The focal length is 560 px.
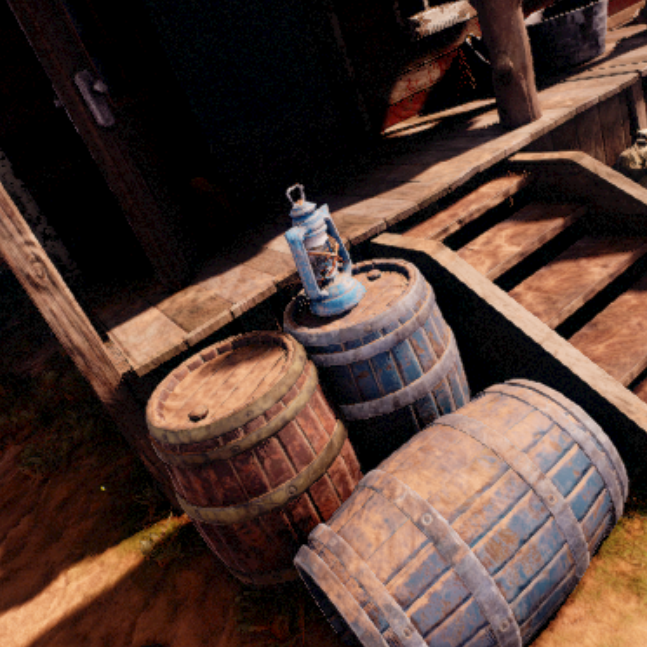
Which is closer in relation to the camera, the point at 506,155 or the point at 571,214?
the point at 571,214

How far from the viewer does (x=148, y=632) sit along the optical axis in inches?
93.7

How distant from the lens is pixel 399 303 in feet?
6.87

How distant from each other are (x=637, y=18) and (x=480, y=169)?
287 cm

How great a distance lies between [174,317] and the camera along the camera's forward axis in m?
2.91

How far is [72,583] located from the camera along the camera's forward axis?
282cm

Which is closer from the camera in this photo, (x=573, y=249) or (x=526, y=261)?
(x=573, y=249)

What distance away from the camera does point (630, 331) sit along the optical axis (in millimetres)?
2530

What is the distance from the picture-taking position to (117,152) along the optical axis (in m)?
2.98

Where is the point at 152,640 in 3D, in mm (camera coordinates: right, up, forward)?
(-682, -1283, 2357)

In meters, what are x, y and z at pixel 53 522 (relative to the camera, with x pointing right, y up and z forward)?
(-1.54, -1.14, 3.36)

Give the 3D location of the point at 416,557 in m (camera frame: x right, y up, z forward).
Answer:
(0.27, -0.66, 1.59)

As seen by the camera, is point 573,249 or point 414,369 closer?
point 414,369

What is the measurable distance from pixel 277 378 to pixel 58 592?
70.5 inches

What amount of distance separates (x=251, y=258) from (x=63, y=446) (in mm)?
1935

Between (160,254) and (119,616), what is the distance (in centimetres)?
177

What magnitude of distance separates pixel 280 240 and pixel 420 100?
9.46ft

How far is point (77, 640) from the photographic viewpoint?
2.52 metres

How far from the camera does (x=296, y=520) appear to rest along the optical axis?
2.00 m

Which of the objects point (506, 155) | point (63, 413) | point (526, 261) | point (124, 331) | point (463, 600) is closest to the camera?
point (463, 600)

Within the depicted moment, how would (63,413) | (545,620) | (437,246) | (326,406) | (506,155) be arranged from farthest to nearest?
(63,413)
(506,155)
(437,246)
(326,406)
(545,620)

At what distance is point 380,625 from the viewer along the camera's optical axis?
5.02ft

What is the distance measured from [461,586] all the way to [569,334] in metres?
2.04
